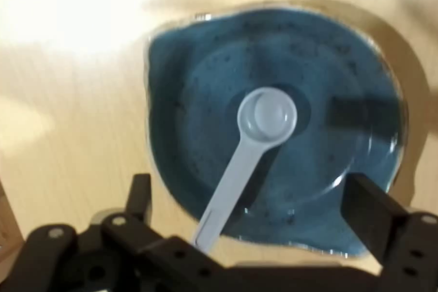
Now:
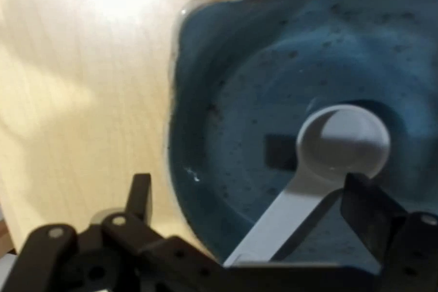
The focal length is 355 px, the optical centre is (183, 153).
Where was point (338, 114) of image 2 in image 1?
[263, 96]
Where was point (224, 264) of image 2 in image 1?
[201, 218]
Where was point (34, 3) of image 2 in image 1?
[37, 45]
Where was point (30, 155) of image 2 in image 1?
[39, 166]
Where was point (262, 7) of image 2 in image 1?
[199, 29]
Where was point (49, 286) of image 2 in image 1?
on the gripper
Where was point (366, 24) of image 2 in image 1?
[269, 34]
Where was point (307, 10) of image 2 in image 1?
[229, 29]
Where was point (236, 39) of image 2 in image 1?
[187, 52]
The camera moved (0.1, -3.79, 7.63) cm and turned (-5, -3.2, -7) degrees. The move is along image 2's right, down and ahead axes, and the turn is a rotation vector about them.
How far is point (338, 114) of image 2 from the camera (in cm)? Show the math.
In image 1: (263, 96)
Lens distortion: small
Corrected for the turn = (263, 96) rotated by (5, 3.2, 7) degrees = (294, 74)
Shift in x = 294 - 338 = -44 px
Pixels from centre = 294 - 183 = 111 px
Depth = (focal length * move right - pixels from centre * move ahead) / shift = (355 * 0.1 - 111 * 7.63) / (-44) = (35.5 - 846.93) / (-44) = -811.43 / (-44) = 18.4 cm
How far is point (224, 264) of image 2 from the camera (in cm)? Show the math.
In image 1: (201, 218)
Lens distortion: small
Corrected for the turn = (201, 218) rotated by (5, 3.2, 7) degrees = (214, 190)
Shift in y = 190 - 264 = -74 px
Pixels from centre = 190 - 153 = 37 px
Depth = (focal length * move down - pixels from centre * move ahead) / shift = (355 * (-3.79) - 37 * 7.63) / (-74) = (-1345.45 - 282.31) / (-74) = -1627.76 / (-74) = 22.0 cm
